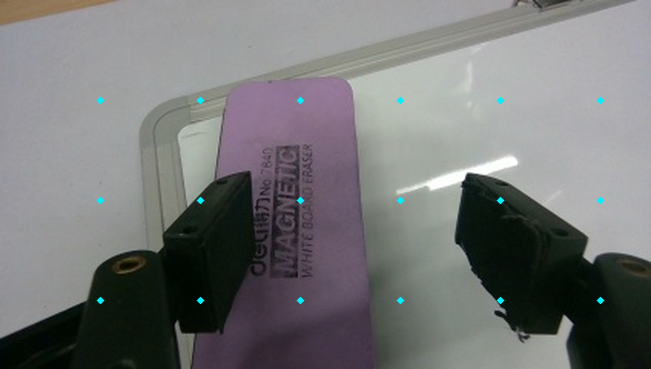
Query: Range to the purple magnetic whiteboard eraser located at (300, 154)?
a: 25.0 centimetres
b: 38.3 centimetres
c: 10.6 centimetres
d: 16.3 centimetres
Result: c
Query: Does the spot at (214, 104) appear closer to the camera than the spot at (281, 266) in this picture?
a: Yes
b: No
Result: b
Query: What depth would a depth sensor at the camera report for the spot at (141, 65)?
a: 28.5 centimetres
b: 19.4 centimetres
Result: b
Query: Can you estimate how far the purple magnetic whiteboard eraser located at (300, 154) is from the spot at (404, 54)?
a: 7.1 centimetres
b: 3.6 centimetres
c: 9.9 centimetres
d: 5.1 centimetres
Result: c
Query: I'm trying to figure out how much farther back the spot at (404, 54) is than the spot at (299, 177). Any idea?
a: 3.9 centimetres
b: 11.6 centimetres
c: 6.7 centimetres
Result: c
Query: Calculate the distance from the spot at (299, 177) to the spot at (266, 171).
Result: 1.1 centimetres.
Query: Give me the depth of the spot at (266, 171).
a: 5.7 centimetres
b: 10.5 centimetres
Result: b
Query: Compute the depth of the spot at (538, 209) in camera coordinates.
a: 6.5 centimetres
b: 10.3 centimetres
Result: a
